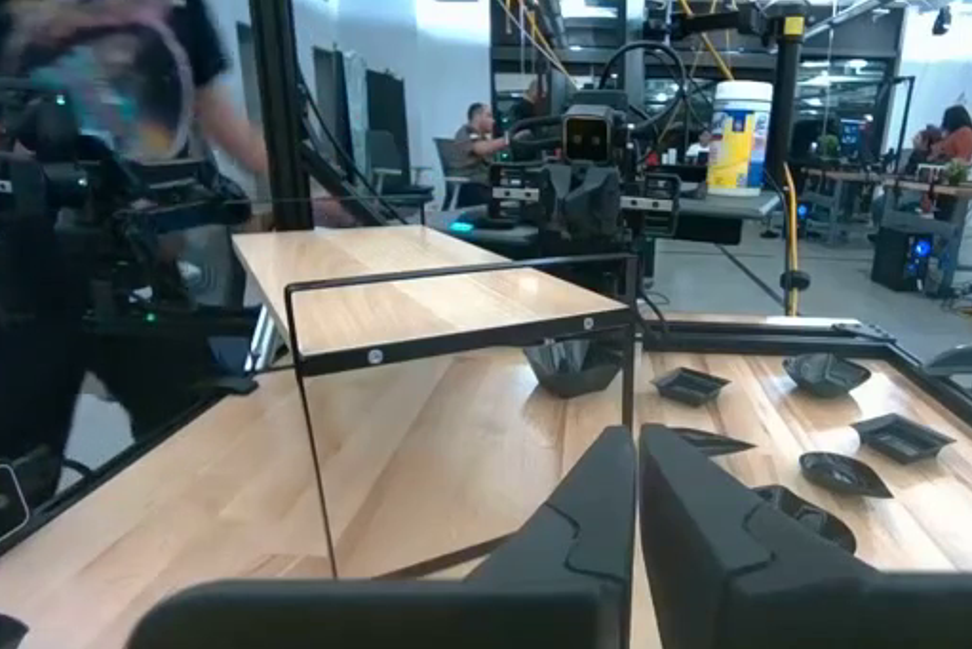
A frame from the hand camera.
1. How far apart sideways are the gripper tips and the black mini plate located at (835, 472), and in what direction?
Options: right by 18cm | left by 18cm
right by 18cm
2. How much distance separates the camera from the black mini plate located at (835, 472)?
Options: 75cm | 47cm
47cm
